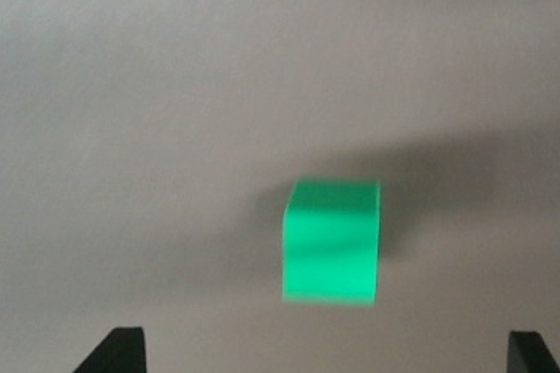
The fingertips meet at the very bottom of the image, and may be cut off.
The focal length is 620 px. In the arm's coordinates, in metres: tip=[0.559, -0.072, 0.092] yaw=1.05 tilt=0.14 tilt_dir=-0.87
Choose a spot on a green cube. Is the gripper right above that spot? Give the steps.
Green cube: pixel (332, 242)
Going straight down, the gripper lands at: (344, 281)
Offset right in the image ~ -0.004 m
Offset up in the image ~ 0.014 m
Image right, in the arm's axes = (cos(yaw), sin(yaw)) = (cos(1.05), sin(1.05)) = (0.498, 0.867)
Image up, in the arm's axes = (-sin(yaw), cos(yaw)) = (-0.867, 0.498)
Move = offset right * image right + offset up * image up = -0.004 * (0.498, 0.867) + 0.014 * (-0.867, 0.498) = (-0.014, 0.004) m
Target = tip + move = (0.559, -0.072) + (-0.014, 0.004) = (0.545, -0.068) m
Length of the move = sqrt((-0.014)**2 + 0.004**2) = 0.015 m
Lined up (within 0.02 m)? 0.015 < 0.02, so yes
